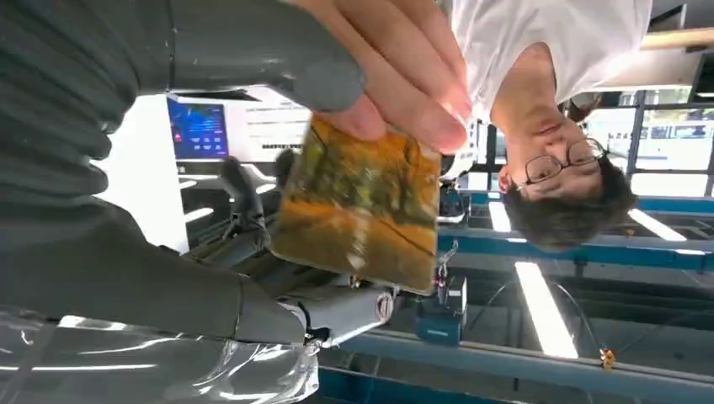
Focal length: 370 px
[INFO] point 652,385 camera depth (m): 1.96
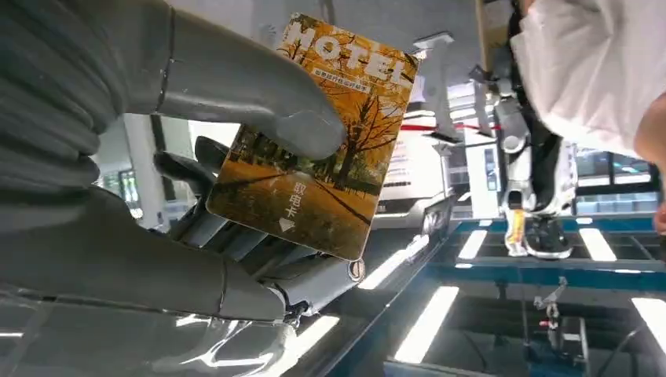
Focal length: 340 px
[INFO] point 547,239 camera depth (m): 1.82
